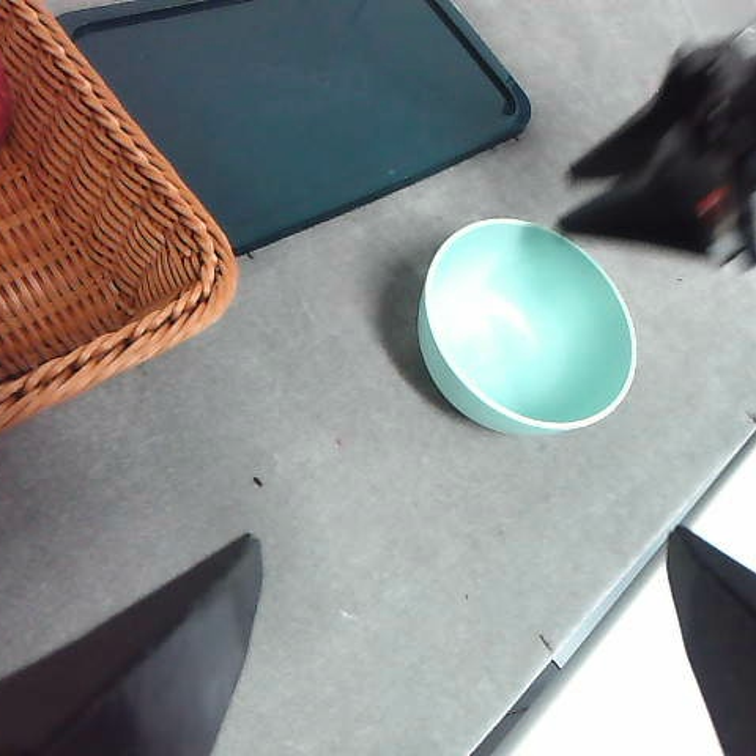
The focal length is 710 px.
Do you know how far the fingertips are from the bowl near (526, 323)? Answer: 31.2 centimetres.
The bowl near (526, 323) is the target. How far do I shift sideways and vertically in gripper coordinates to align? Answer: Right 3.5 centimetres; down 4.7 centimetres.
